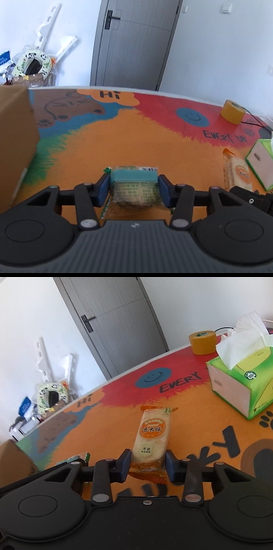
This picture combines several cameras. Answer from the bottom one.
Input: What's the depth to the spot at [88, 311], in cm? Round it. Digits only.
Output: 139
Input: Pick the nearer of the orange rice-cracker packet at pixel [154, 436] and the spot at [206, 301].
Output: orange rice-cracker packet at pixel [154, 436]
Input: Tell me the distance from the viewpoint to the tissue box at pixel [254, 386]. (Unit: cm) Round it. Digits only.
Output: 14
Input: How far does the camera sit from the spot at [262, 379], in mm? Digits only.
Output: 136
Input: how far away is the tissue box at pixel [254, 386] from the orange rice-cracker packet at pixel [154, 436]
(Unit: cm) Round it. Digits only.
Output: 13
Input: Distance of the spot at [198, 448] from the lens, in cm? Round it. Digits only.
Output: 18
